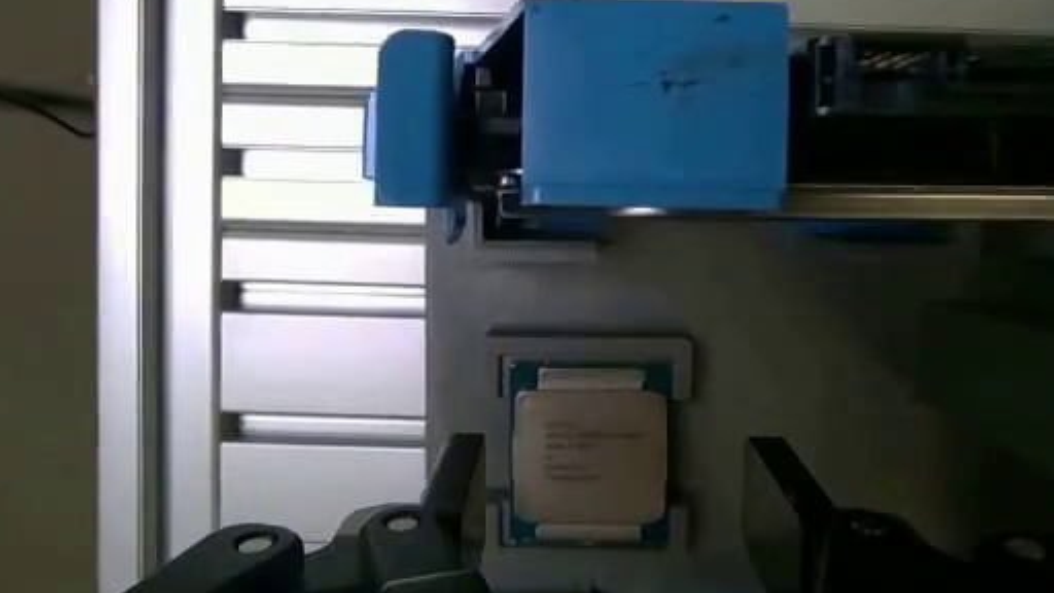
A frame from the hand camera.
<question>To pick up the blue block at (655, 97), how wide is it across? Report lengths in mm. Reply in plain English.</question>
<answer>It measures about 25 mm.</answer>
<question>Estimate depth: the blue block at (655, 97). Report lengths in mm. Reply in plain English.</question>
<answer>Maybe 77 mm.</answer>
